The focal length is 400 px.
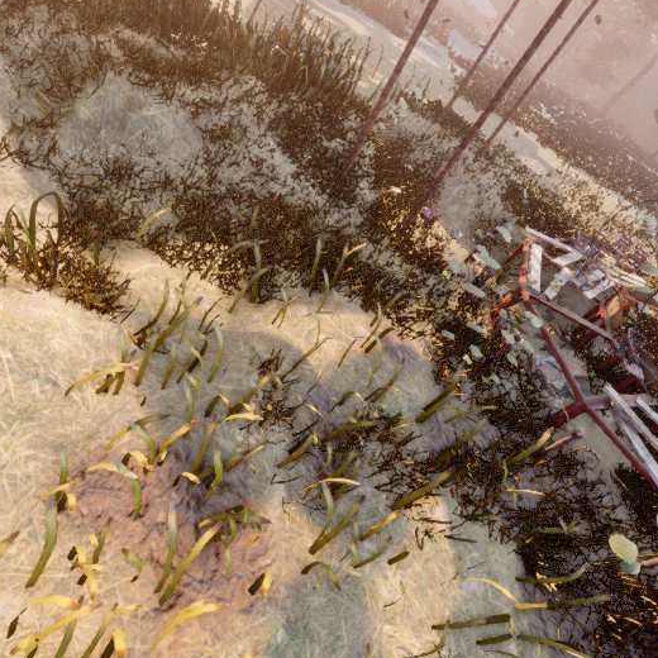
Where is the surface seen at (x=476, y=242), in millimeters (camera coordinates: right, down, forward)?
(4862, -2873, 13657)

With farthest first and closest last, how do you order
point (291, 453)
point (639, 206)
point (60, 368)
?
1. point (639, 206)
2. point (291, 453)
3. point (60, 368)

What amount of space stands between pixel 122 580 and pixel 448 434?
509 cm

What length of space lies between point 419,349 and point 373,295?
57.1 inches

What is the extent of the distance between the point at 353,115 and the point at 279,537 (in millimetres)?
11338

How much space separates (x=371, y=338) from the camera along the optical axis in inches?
295

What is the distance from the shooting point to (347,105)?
39.0 feet

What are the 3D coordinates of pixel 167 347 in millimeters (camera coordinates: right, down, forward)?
(-2192, 249, 5396)

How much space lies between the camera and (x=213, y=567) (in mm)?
4175

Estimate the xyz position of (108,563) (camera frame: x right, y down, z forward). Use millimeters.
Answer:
(-2077, 2204, 3709)

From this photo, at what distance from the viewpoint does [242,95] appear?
29.8ft

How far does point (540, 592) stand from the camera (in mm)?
6133

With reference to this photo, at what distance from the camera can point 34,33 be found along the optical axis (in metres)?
6.96

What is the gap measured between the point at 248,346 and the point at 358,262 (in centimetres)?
365

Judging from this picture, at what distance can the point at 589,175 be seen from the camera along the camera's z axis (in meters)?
23.6

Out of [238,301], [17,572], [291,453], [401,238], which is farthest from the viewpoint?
[401,238]

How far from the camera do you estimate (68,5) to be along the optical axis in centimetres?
737

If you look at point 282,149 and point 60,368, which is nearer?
point 60,368

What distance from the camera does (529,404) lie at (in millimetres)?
8536

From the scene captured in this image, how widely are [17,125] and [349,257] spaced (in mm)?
6255

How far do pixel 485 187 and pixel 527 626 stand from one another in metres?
13.0

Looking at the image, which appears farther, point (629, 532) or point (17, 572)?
point (629, 532)

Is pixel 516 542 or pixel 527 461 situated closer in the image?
pixel 516 542
